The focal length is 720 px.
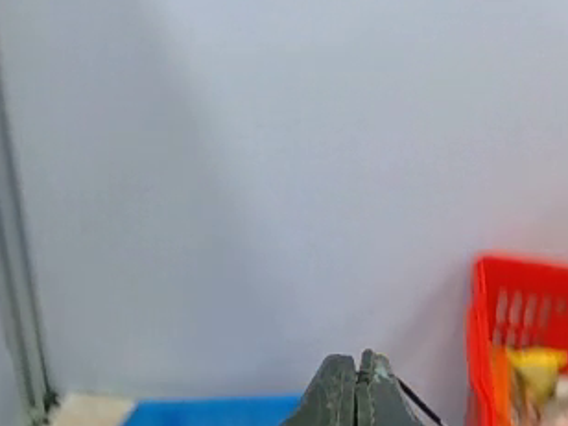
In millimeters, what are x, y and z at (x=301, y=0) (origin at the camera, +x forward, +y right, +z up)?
(643, 17, 182)

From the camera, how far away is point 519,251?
72.7 cm

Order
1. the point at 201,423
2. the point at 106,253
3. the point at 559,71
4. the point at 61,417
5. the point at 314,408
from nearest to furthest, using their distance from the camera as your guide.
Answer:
the point at 314,408, the point at 559,71, the point at 201,423, the point at 106,253, the point at 61,417

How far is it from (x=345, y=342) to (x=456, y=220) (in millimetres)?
186

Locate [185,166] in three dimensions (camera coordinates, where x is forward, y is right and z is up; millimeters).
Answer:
(732, -96, 44)

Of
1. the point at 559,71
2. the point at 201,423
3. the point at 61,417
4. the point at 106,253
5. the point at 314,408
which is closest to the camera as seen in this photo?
the point at 314,408

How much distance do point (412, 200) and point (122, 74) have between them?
299 millimetres

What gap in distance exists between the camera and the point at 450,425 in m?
0.844

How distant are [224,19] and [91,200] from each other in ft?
0.782

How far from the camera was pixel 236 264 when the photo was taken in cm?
78.0

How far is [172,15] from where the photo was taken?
66.5 cm

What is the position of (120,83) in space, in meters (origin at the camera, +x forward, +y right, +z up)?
(0.701, -0.150, 0.119)

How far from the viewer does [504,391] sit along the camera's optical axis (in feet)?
2.244

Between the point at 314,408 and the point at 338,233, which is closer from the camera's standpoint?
the point at 314,408

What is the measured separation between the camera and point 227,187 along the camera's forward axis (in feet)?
2.420

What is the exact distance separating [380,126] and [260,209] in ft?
0.493

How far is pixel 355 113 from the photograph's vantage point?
684 millimetres

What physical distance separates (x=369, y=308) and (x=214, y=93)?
282 millimetres

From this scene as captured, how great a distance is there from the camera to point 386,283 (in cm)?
76.6

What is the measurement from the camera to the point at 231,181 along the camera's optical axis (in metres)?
0.733

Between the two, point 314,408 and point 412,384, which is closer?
point 314,408

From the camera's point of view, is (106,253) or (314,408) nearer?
(314,408)

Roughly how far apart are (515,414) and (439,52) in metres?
0.355
